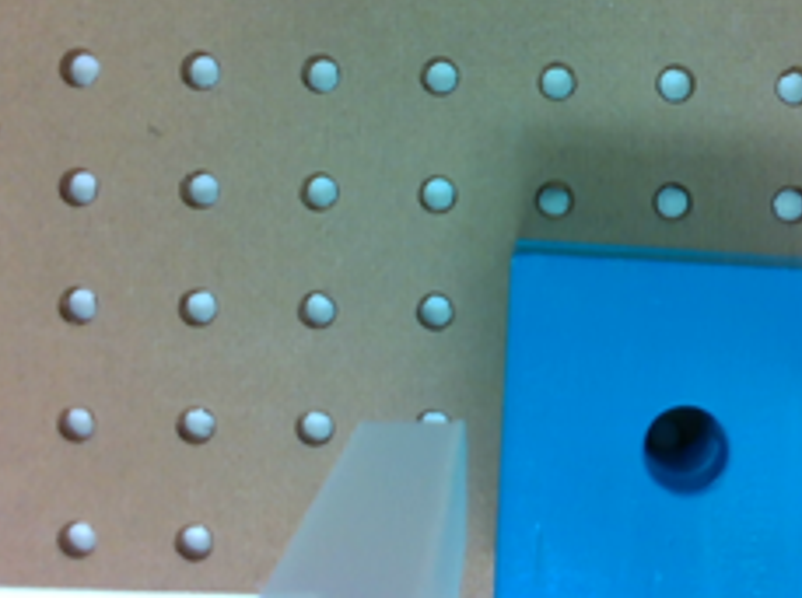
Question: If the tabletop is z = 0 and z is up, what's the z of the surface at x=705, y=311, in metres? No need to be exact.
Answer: 0.03

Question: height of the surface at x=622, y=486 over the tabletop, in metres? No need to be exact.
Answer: 0.03

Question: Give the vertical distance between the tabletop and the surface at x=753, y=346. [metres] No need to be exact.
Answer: 0.03

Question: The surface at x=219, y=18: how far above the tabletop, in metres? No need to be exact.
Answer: 0.00

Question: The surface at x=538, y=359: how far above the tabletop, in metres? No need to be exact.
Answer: 0.03

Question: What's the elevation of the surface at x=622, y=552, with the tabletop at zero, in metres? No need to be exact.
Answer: 0.03

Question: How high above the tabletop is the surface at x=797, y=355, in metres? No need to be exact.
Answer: 0.03

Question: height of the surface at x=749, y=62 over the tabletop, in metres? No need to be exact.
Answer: 0.00

